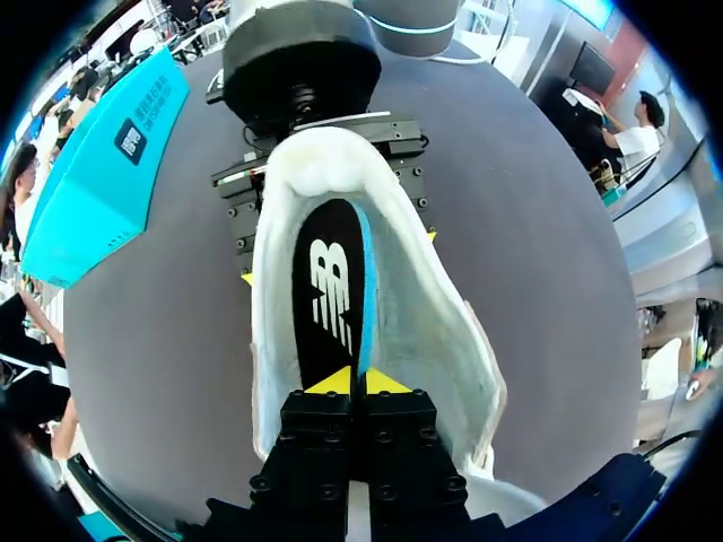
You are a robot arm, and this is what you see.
The depth of the insole @ (x=329, y=294) is 11.3 centimeters.
The real-world distance between pixel (x=542, y=250) and the insole @ (x=329, y=294) is approximately 22.0 centimeters.
The distance between the lens and pixel (x=542, y=250) is 19.2 centimeters.
distance from pixel (x=464, y=215) to pixel (x=311, y=228) is roughly 15.1 centimeters
Pixel (x=334, y=334) and pixel (x=505, y=194) are 22.1 centimeters apart.
